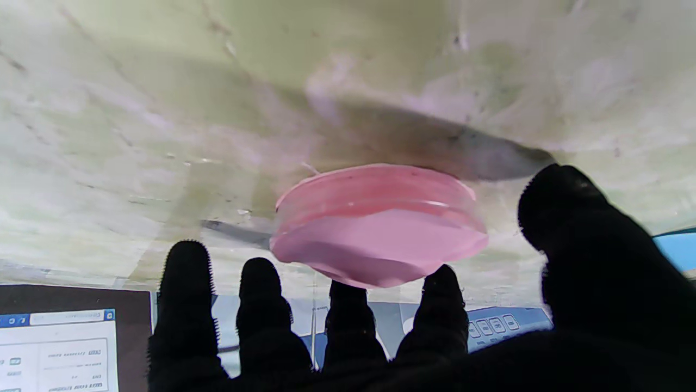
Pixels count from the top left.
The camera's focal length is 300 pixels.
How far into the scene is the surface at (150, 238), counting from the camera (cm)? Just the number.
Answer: 16.3
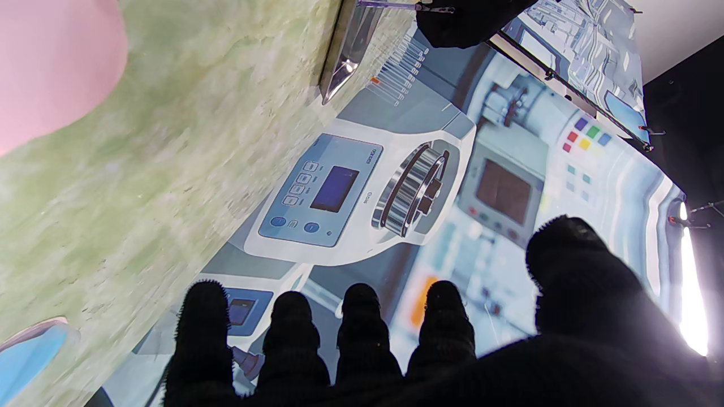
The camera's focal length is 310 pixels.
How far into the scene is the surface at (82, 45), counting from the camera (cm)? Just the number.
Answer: 11.4
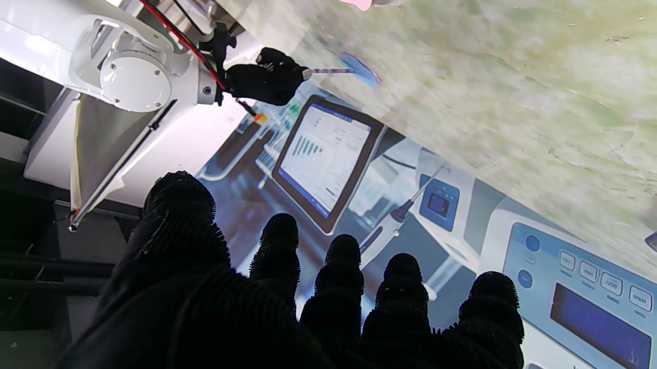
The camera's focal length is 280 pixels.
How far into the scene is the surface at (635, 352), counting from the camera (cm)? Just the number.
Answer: 43.1
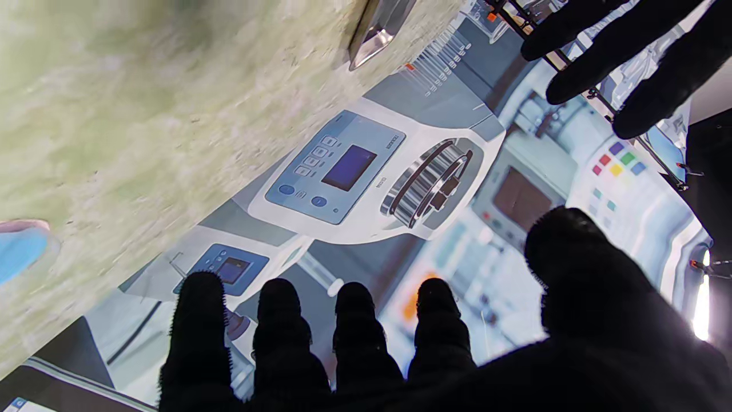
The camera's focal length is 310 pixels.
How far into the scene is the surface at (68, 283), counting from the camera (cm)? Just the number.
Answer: 32.2
